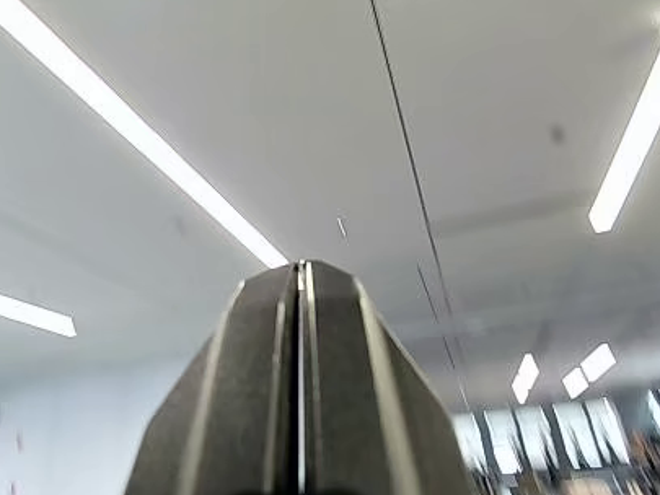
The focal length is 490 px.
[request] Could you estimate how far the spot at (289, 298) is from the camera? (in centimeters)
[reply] It's 7.4 centimeters away.
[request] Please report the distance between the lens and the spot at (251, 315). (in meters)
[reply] It's about 0.070 meters away.
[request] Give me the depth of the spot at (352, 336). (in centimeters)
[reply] 6.5 centimeters, roughly.
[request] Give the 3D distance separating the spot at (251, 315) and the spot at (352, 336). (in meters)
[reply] Just about 0.015 meters.
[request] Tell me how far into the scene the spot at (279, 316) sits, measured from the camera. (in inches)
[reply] About 2.7 inches.
